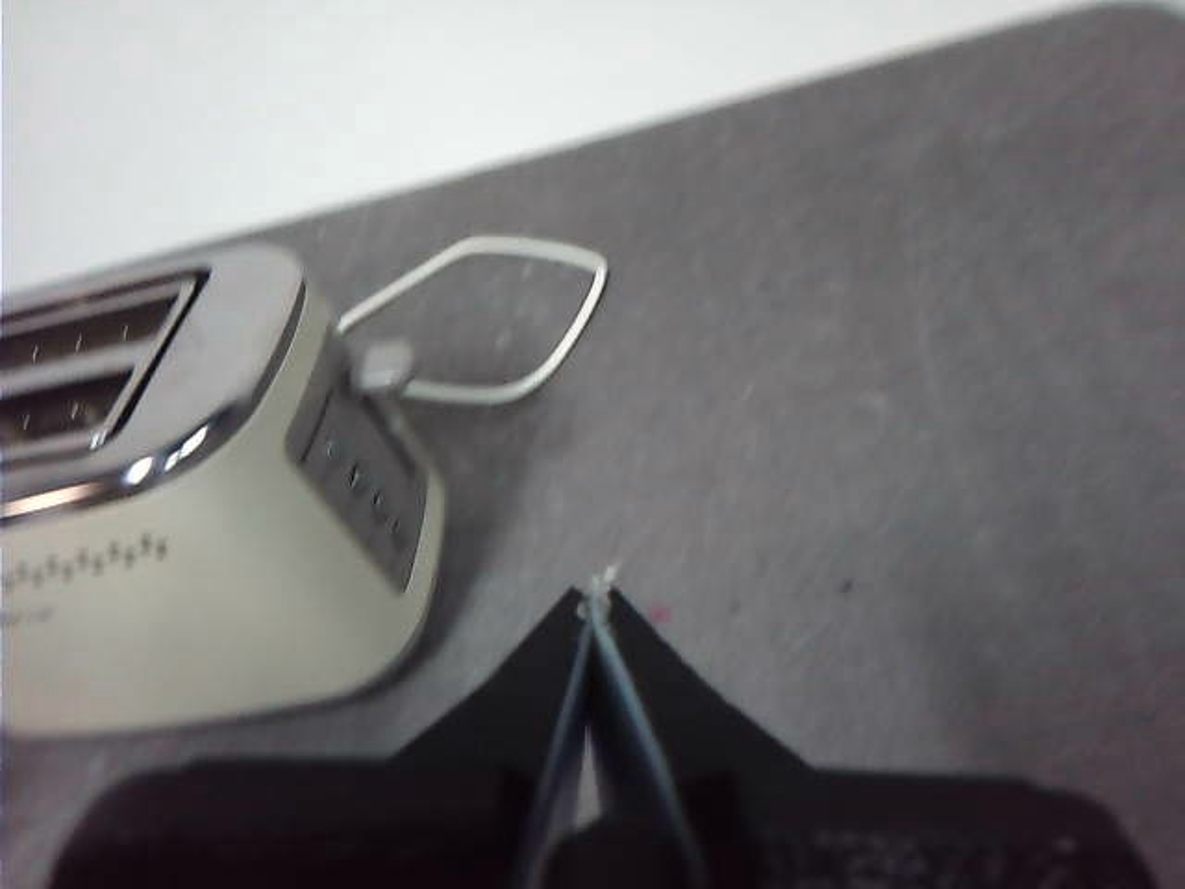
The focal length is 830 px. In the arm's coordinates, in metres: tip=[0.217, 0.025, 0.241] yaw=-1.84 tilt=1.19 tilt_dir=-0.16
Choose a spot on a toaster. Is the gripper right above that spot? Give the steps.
Toaster: pixel (184, 521)
Where the gripper would land: below the picture
Error right in the picture ~ -0.174 m
Error up in the picture ~ 0.116 m
Picture right, in the arm's axes = (cos(yaw), sin(yaw)) = (cos(-1.84), sin(-1.84)) = (-0.266, -0.964)
Picture up, in the arm's axes = (-sin(yaw), cos(yaw)) = (0.964, -0.266)
Move = error right * picture right + error up * picture up = -0.174 * (-0.266, -0.964) + 0.116 * (0.964, -0.266) = (0.158, 0.137) m
Goal = tip + move = (0.217, 0.025) + (0.158, 0.137) = (0.375, 0.162) m
Distance to move = sqrt(0.158**2 + 0.137**2) = 0.209 m
Lined up (within 0.02 m)? 0.209 >= 0.02, so no
